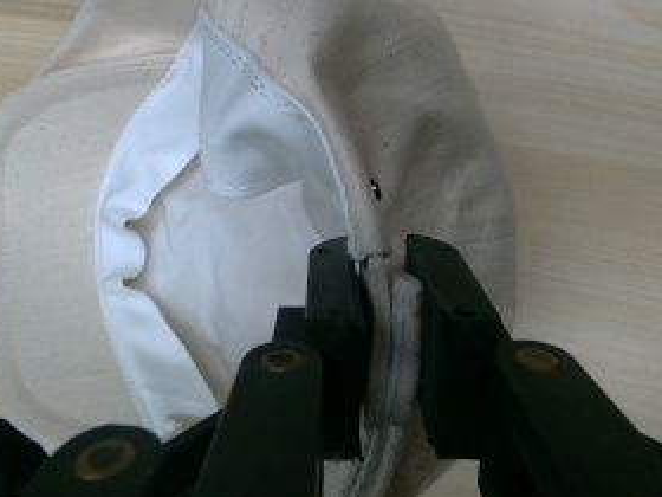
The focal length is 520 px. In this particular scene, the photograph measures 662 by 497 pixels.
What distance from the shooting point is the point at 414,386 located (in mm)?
87

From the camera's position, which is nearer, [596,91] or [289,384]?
[289,384]

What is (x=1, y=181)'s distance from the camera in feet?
0.87

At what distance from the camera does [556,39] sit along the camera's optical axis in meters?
0.20

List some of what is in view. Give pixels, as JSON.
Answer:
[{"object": "cap", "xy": [306, 140]}]

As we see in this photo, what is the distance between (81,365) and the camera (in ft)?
0.88

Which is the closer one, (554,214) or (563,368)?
(563,368)

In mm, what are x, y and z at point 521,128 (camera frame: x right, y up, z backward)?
(78, 49, -209)

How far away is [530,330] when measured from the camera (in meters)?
0.22

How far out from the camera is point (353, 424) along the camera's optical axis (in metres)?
0.08

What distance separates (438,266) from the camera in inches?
3.59

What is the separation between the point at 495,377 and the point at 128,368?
21.8 centimetres

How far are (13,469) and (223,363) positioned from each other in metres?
0.23

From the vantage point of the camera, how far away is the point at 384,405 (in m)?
0.09

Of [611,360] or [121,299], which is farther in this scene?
[121,299]

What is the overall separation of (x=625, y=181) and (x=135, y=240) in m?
0.21

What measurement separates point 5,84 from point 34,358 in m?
0.14

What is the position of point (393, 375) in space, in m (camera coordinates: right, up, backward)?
(0.011, -0.021, -0.087)
